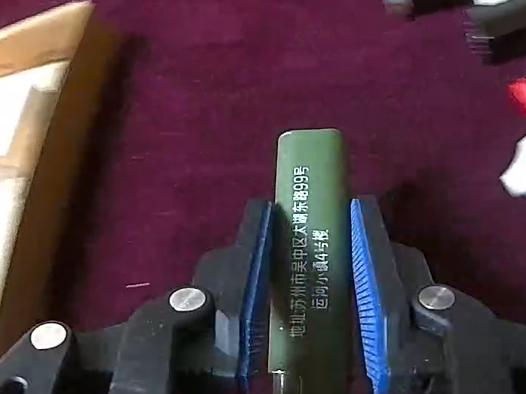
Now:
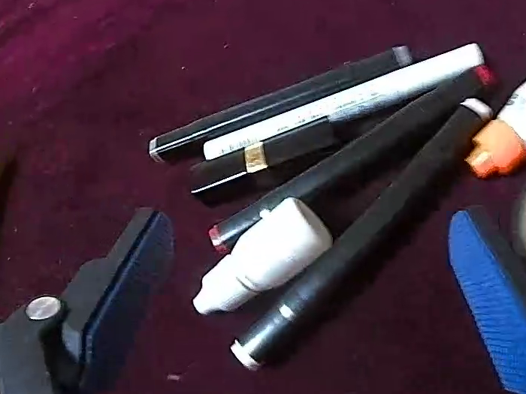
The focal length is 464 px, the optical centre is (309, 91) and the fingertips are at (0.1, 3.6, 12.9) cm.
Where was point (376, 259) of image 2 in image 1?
out of view
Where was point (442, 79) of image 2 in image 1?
out of view
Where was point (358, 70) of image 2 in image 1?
out of view
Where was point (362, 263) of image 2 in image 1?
out of view
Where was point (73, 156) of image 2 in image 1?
[225, 27]
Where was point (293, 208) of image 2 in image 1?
out of view
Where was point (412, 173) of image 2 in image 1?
out of view
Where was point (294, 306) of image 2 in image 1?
out of view
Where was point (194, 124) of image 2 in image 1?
out of view
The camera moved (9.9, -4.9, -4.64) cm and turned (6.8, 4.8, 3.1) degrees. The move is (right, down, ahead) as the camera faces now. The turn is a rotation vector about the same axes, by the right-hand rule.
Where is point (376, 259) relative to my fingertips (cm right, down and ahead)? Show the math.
Match in image 1: out of view, so can't triangulate
Depth: about 17.6 cm
Right of the camera: about 2.7 cm
Down from the camera: about 6.8 cm
From the fingertips = (right, down, depth) - fingertips = (2.7, 6.8, 17.6) - (0.1, 3.6, 12.9) = (2.6, 3.2, 4.7) cm
Is that point where the fingertips would close? no
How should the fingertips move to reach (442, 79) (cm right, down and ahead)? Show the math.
Match in image 1: out of view, so can't triangulate
Depth: about 20.5 cm
Right of the camera: about 6.1 cm
Down from the camera: about -0.6 cm
From the fingertips = (right, down, depth) - fingertips = (6.1, -0.6, 20.5) - (0.1, 3.6, 12.9) = (6.0, -4.2, 7.6) cm
Is that point where the fingertips would close? no
